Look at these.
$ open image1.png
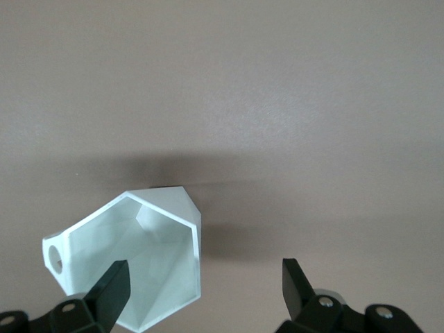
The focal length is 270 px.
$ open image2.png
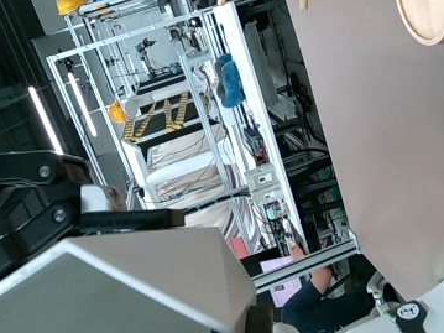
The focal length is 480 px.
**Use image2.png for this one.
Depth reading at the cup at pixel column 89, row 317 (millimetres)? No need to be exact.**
About 161 mm

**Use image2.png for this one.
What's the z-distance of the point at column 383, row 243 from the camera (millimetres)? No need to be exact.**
About 1231 mm

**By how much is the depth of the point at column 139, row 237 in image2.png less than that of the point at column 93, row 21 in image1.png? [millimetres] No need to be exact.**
71 mm

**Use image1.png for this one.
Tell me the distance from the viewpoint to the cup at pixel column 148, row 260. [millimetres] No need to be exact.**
About 218 mm

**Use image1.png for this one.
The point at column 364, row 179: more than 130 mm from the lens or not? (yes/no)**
Yes

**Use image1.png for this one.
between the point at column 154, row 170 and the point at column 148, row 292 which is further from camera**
The point at column 154, row 170

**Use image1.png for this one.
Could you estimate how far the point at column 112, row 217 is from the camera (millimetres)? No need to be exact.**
About 213 mm

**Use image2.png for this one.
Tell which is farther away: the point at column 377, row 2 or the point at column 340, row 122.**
The point at column 340, row 122

